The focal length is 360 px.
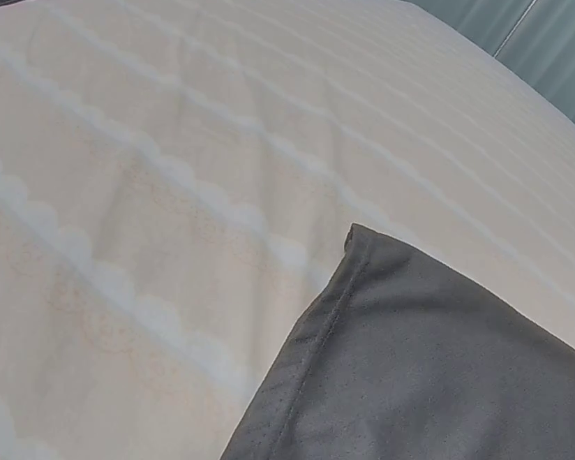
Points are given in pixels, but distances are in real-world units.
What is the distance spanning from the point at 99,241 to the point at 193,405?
94 mm

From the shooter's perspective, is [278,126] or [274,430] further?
[278,126]

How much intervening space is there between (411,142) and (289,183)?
0.163 meters

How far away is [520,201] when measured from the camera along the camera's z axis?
1.154 feet

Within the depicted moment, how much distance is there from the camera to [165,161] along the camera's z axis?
0.765ft

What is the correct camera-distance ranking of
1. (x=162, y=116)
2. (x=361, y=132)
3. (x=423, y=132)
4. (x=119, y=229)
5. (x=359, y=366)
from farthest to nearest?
(x=423, y=132) > (x=361, y=132) > (x=162, y=116) > (x=119, y=229) > (x=359, y=366)

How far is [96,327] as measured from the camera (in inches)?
6.06

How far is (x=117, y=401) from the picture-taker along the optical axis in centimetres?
13.5

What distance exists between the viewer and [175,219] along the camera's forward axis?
205mm

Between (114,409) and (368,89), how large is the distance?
38.6 cm

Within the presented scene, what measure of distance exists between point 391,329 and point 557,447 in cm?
13.3

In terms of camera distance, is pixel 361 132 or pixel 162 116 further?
pixel 361 132

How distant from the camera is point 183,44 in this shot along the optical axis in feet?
1.168

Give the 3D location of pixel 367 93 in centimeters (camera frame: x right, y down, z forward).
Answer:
(8.1, -15.3, 39.5)

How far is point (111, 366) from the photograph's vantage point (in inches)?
5.68

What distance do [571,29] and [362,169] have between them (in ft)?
4.667

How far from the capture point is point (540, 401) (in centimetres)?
17.1

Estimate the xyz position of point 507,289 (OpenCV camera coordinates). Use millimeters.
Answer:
(167, 41, 240)

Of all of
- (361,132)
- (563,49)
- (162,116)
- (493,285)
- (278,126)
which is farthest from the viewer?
(563,49)

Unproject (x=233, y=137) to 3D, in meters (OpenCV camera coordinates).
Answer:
(-0.039, -0.065, 0.268)

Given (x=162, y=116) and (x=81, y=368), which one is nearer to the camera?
(x=81, y=368)

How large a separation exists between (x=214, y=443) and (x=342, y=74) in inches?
15.44

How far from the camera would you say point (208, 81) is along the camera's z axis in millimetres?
315
